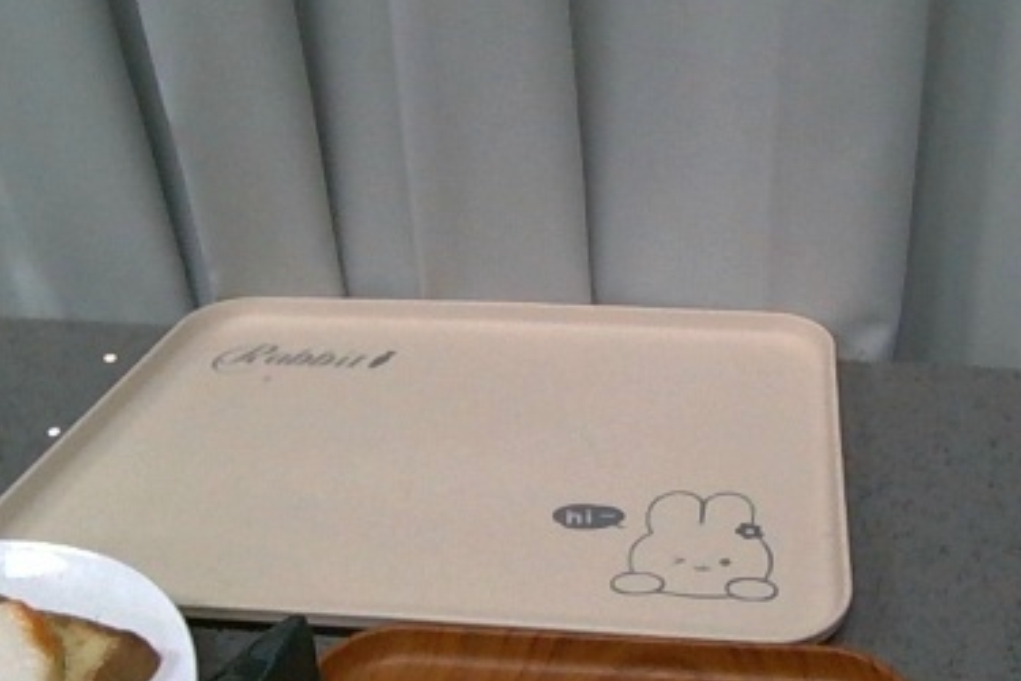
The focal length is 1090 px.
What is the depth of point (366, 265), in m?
0.642
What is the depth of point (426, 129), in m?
0.568
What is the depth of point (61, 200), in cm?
61.7
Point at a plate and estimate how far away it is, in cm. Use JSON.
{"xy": [63, 578], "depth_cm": 41.2}
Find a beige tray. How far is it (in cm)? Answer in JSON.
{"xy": [336, 461], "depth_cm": 53.5}
